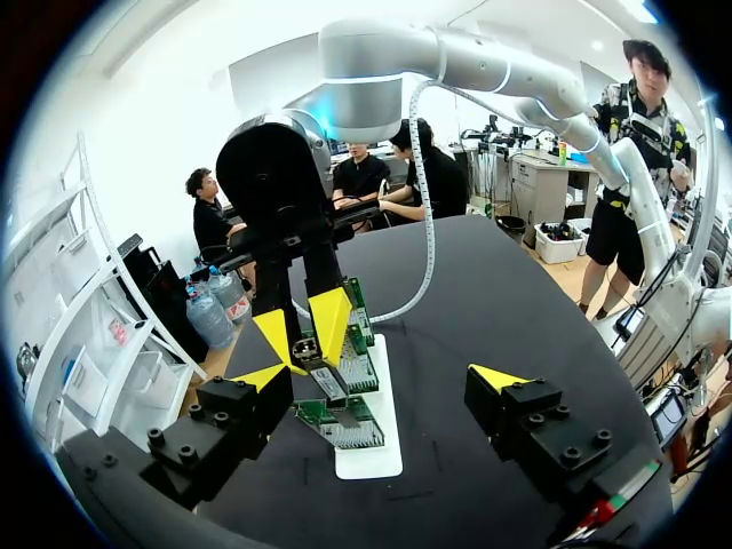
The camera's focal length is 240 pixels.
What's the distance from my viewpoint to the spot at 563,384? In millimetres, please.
244 millimetres, roughly.
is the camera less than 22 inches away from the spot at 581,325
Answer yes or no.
Yes.
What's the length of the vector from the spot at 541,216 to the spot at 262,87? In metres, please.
Approximately 3.206 metres.
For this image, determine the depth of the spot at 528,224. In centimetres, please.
Close to 171.8 centimetres.
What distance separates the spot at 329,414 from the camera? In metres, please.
Close to 0.169 metres.
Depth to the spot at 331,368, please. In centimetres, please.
The spot at 331,368 sits about 13.4 centimetres away.
